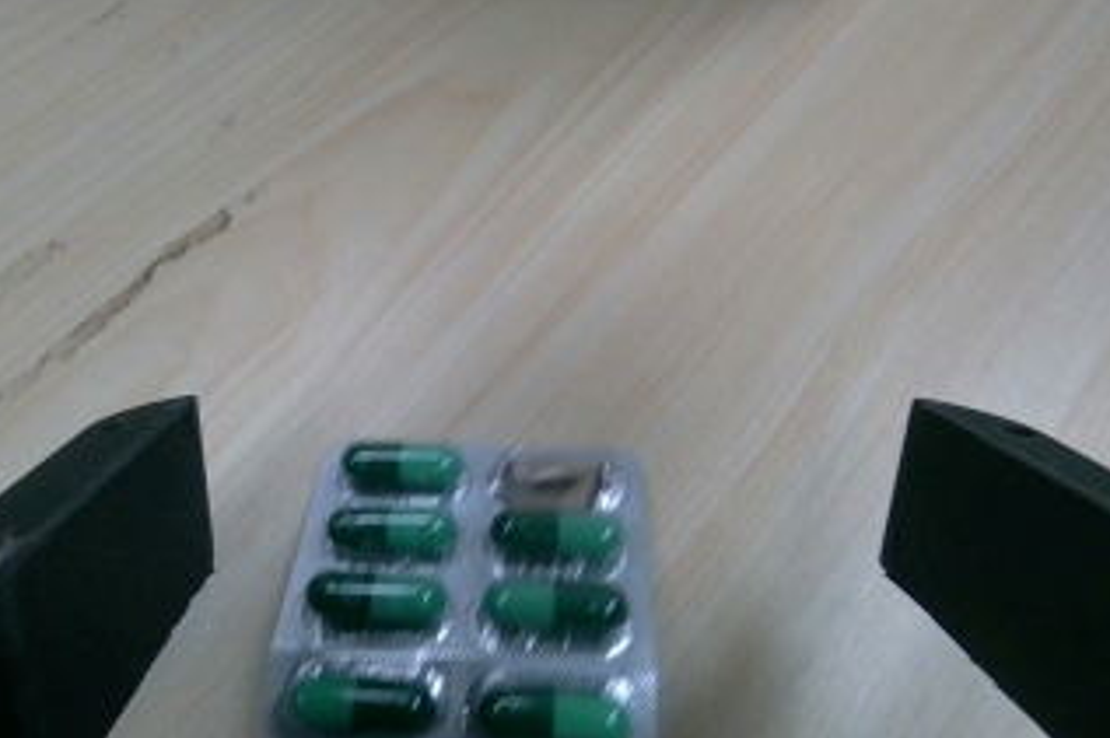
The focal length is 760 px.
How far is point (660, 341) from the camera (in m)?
0.148
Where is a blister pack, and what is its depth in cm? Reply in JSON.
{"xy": [467, 617], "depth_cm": 11.5}
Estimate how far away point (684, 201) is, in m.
0.163
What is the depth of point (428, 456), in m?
0.129
